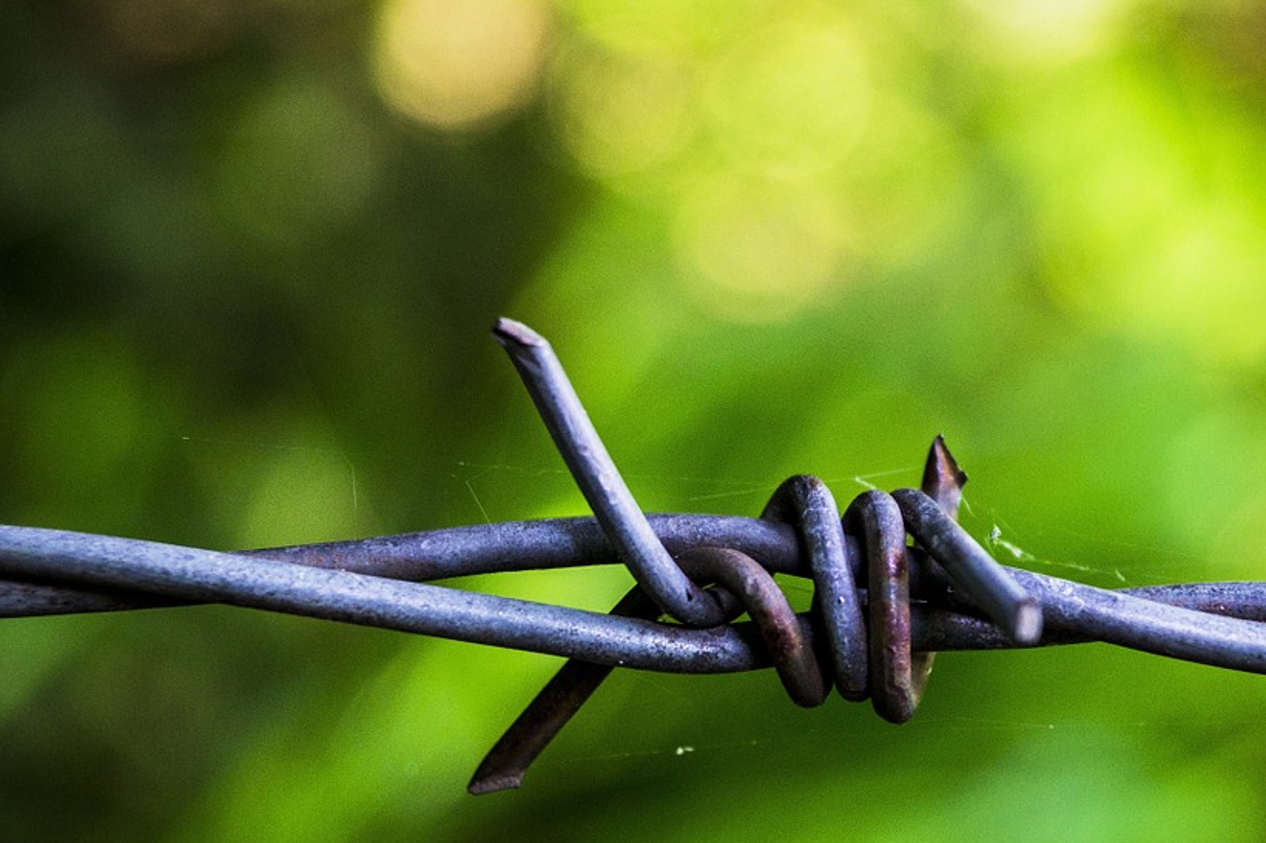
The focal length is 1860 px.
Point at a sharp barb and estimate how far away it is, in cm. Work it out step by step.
Location: (602, 480)
Edges: (498, 318), (696, 626)
Span in the image = sqrt((696 - 498)^2 + (626 - 318)^2) = 366 px
Real span: about 1.7 cm
Depth = focal length * real span / span in the image = 1860 * 1.7 / 366 = 8.6 cm
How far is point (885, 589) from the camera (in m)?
0.090
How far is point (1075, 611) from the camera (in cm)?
9.2
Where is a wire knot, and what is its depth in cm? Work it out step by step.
Location: (740, 584)
Edges: (622, 560), (1037, 603)
Span in the image = sqrt((1037 - 622)^2 + (603 - 560)^2) = 417 px
Real span: about 2.0 cm
Depth = focal length * real span / span in the image = 1860 * 2.0 / 417 = 8.9 cm
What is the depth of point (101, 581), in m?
0.091
